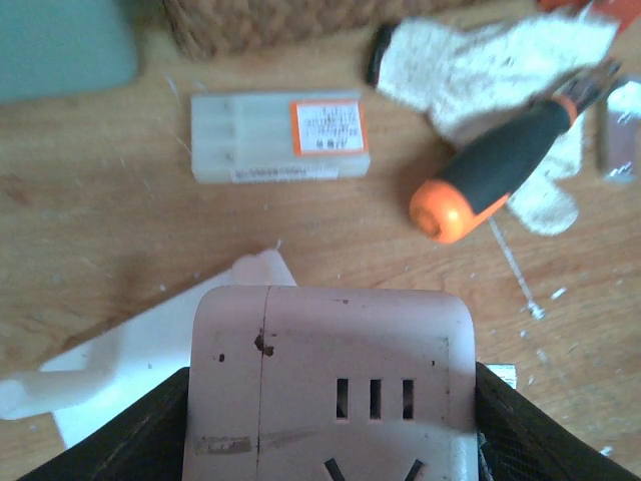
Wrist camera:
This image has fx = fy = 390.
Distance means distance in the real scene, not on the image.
Input: Let me check the distance from the point at (x=575, y=439) to the point at (x=172, y=417).
Output: Between the point at (x=575, y=439) and the point at (x=172, y=417), the distance is 2.7 in.
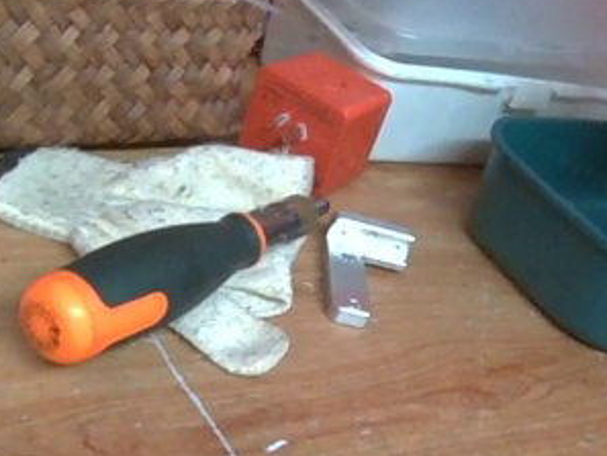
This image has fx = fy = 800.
Input: Let me check the distance from the point at (x=419, y=195) to the point at (x=448, y=379).
Output: Between the point at (x=419, y=195) and the point at (x=448, y=379), the distance is 6.9 in.
